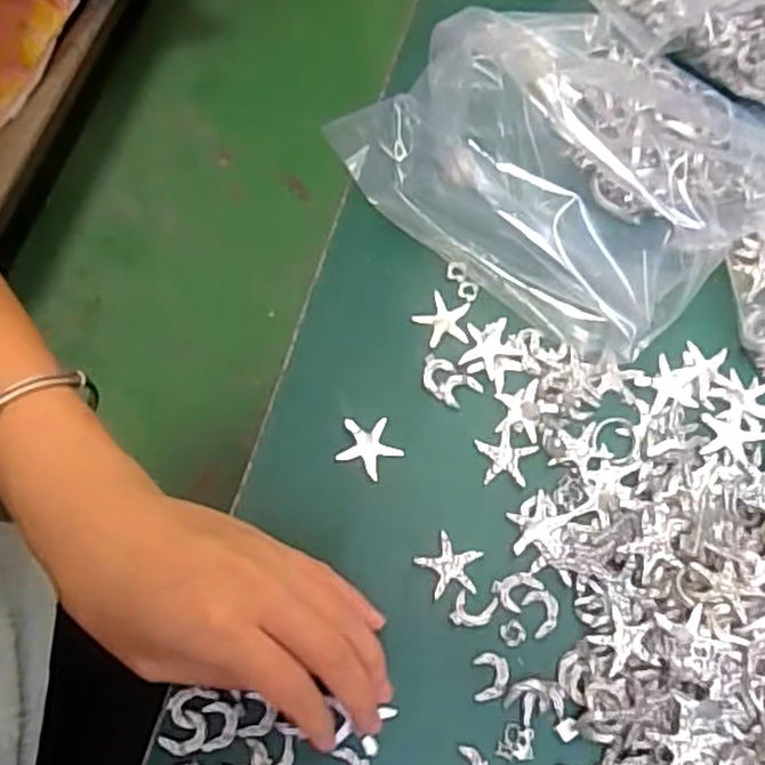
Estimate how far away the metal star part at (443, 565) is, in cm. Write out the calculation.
Edges: (414, 558), (480, 558)
True size: about 2.9 cm
Size in the image = 480 - 414 = 66 px
Focal length: about 770 px
Distance = focal length * true size / size in the image = 770 * 2.9 / 66 = 33.8 cm
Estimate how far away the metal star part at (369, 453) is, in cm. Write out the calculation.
Edges: (335, 455), (404, 455)
True size: about 3.2 cm
Size in the image = 404 - 335 = 69 px
Distance = focal length * true size / size in the image = 770 * 3.2 / 69 = 35.7 cm
